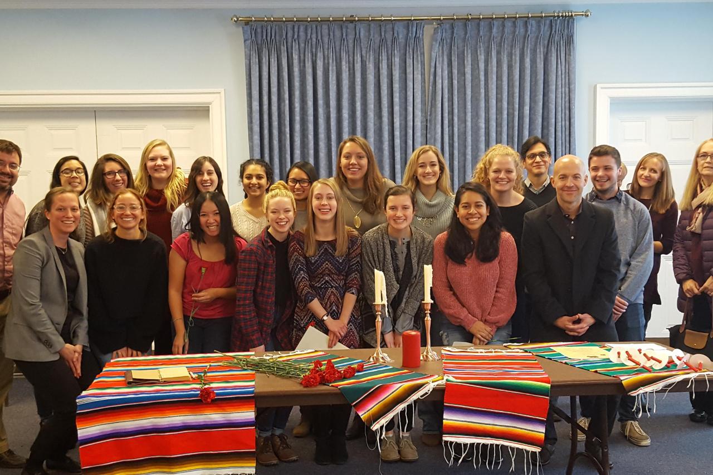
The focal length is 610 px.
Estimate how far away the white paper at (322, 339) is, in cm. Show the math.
Opposite edges: (295, 348), (348, 348)
Physical size ~ 28.0 cm
Size in pixels = 348 - 295 = 53 px
Distance = focal length * physical size / size in pixels = 610 * 28.0 / 53 = 322.3 cm
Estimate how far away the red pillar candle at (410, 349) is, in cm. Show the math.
Opposite edges: (410, 330), (411, 368)
Physical size ~ 14.4 cm
Size in pixels = sqrt((411 - 410)**2 + (368 - 330)**2) = 38 px
Distance = focal length * physical size / size in pixels = 610 * 14.4 / 38 = 231.2 cm
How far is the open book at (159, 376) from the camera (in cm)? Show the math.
Opposite edges: (124, 377), (191, 373)
Physical size ~ 23.5 cm
Size in pixels = sqrt((191 - 124)**2 + (377 - 373)**2) = 67 px
Distance = focal length * physical size / size in pixels = 610 * 23.5 / 67 = 214.0 cm
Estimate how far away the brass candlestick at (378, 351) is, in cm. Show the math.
Opposite edges: (383, 304), (377, 363)
Physical size ~ 23.0 cm
Size in pixels = sqrt((383 - 377)**2 + (363 - 304)**2) = 59 px
Distance = focal length * physical size / size in pixels = 610 * 23.0 / 59 = 237.8 cm
